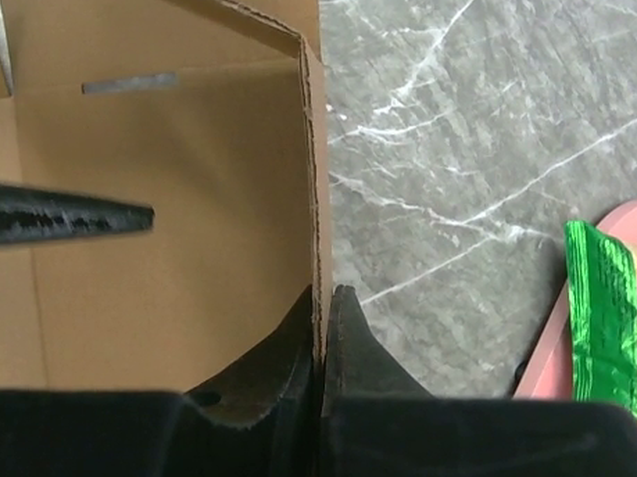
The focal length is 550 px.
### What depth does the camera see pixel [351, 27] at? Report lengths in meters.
0.320 m, roughly.

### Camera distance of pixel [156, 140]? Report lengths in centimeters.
It's 19.5 cm away.

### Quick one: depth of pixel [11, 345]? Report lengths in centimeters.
Looks like 26.8 cm.

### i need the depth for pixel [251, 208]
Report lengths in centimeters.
16.9 cm, roughly.

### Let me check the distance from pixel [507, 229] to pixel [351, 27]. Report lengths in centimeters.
About 18.6 cm.

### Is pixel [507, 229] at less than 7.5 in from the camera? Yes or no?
no

